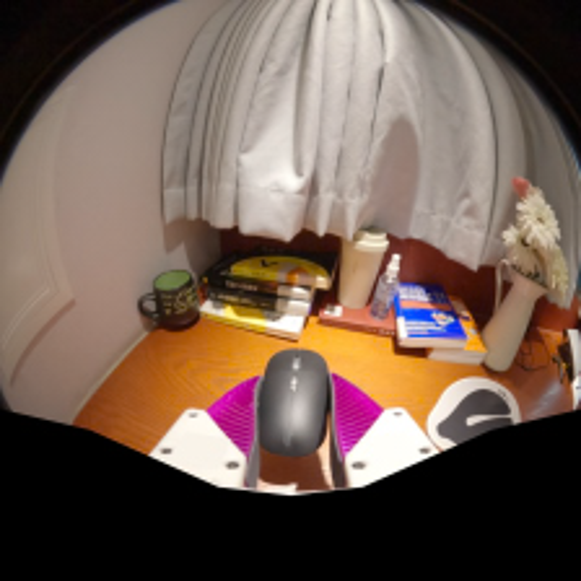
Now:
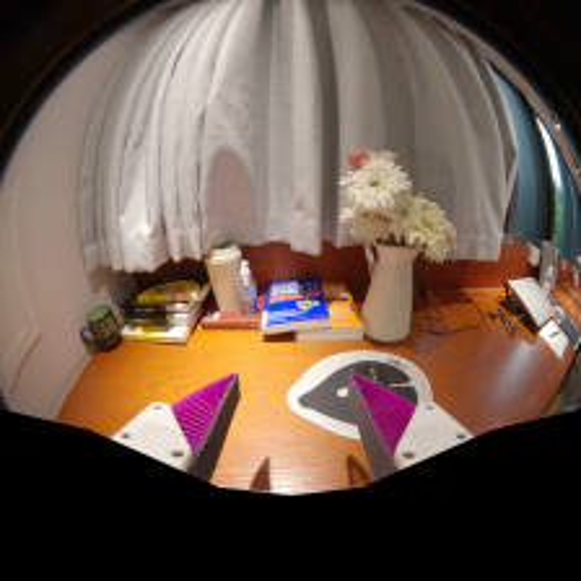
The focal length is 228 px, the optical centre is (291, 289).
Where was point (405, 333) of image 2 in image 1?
[509, 364]
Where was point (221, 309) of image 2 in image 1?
[343, 304]
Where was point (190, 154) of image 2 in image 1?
[366, 107]
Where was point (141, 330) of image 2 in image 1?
[232, 312]
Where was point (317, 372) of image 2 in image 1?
[451, 396]
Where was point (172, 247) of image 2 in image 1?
[320, 215]
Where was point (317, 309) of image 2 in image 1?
[454, 327]
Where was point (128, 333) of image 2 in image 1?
[210, 311]
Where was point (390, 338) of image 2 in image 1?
[499, 368]
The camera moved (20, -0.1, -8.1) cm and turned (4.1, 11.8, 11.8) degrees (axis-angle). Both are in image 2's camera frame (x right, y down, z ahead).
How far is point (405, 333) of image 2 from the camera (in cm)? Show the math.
Same point in image 1: (509, 364)
Lens distortion: too large to triangulate
Estimated depth ≈ 46.7 cm
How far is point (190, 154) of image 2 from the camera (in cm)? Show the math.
Same point in image 1: (366, 107)
Lens distortion: too large to triangulate
Estimated depth ≈ 35.2 cm
